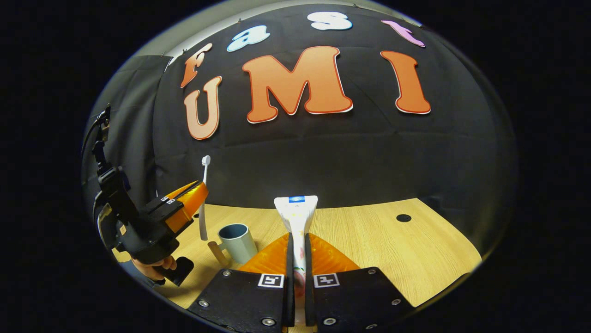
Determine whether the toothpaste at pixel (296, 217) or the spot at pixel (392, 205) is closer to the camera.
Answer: The toothpaste at pixel (296, 217)
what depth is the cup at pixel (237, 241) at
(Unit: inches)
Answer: 9.2 inches
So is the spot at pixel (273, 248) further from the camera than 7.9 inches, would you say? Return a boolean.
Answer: False
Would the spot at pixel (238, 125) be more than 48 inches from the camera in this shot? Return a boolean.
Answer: False
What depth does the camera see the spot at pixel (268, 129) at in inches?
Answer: 18.5 inches
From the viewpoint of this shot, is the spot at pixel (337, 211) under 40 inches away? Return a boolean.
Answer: True
